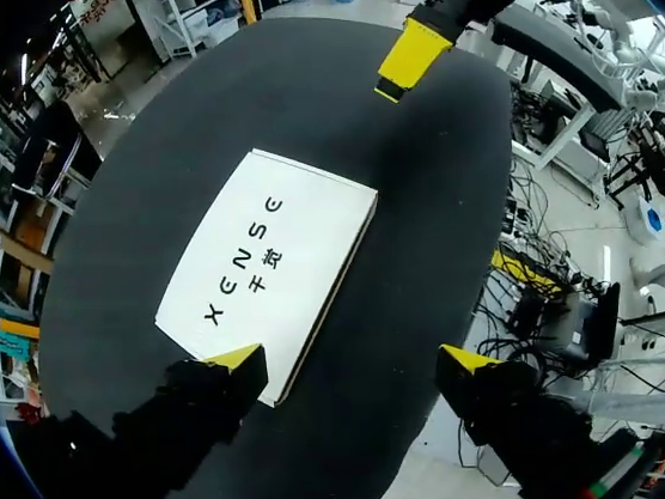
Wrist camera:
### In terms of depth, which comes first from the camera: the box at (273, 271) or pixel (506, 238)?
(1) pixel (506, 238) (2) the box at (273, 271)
2

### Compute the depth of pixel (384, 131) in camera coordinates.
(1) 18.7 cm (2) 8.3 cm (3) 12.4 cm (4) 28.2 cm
4

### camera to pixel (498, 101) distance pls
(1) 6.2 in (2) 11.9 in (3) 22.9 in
2

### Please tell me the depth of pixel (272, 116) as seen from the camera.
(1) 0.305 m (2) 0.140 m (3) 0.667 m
1

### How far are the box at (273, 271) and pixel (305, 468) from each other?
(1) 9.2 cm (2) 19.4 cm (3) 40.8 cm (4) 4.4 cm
2

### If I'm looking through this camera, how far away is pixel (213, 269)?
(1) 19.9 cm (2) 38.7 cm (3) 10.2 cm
1

